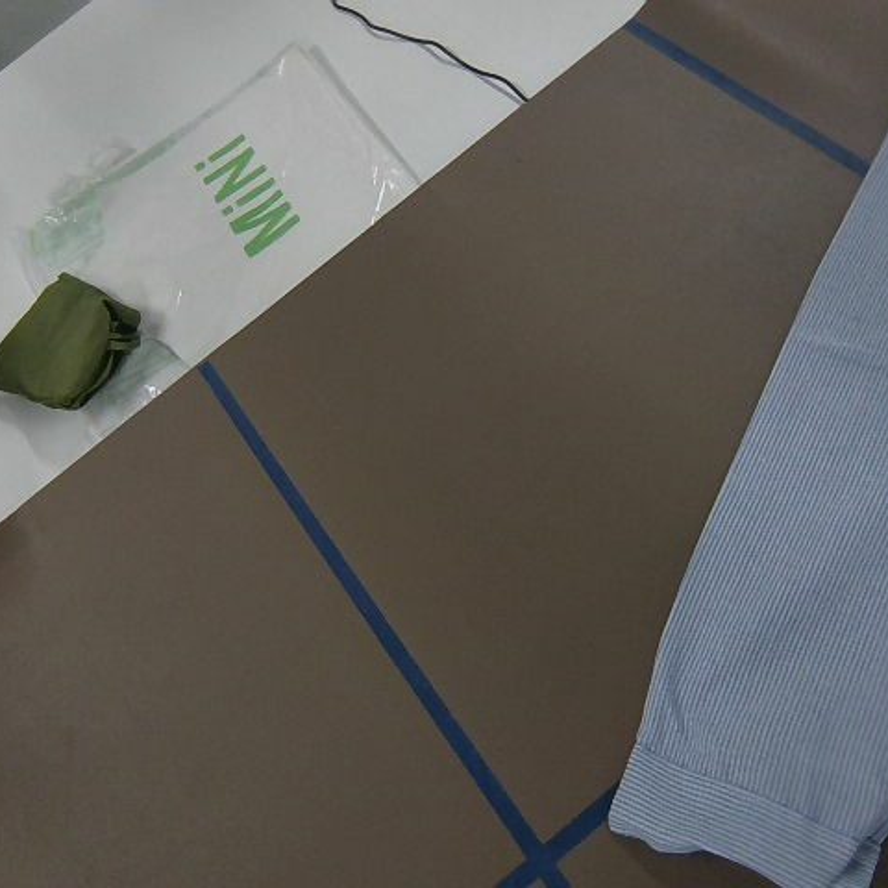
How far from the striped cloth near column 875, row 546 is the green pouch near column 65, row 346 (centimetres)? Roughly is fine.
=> Between the green pouch near column 65, row 346 and the striped cloth near column 875, row 546, the distance is 66 centimetres.
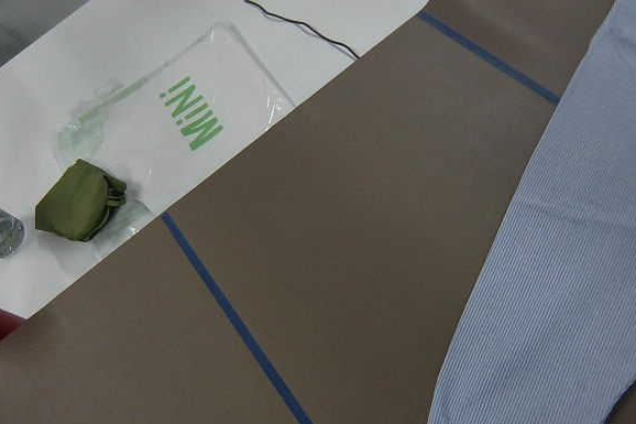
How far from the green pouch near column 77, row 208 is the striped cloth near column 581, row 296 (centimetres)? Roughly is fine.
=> Between the striped cloth near column 581, row 296 and the green pouch near column 77, row 208, the distance is 67 centimetres.
